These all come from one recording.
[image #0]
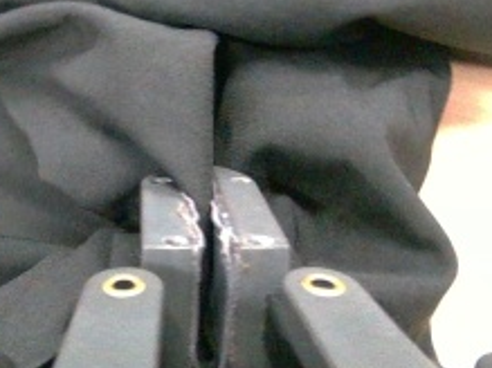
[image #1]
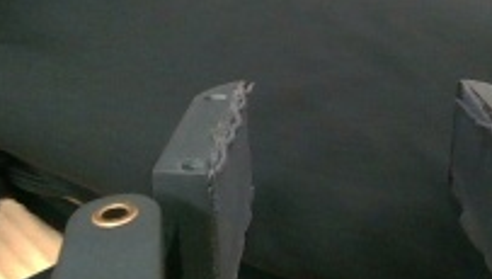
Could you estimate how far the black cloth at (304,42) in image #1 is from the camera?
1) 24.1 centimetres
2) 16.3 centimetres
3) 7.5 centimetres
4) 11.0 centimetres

2

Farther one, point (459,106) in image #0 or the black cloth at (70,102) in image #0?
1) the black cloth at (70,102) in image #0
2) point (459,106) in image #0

2

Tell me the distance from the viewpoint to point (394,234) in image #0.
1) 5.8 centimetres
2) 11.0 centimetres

2

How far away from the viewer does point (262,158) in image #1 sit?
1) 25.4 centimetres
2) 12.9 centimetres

2

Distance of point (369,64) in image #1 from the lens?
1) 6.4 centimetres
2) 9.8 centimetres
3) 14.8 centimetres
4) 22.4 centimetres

3

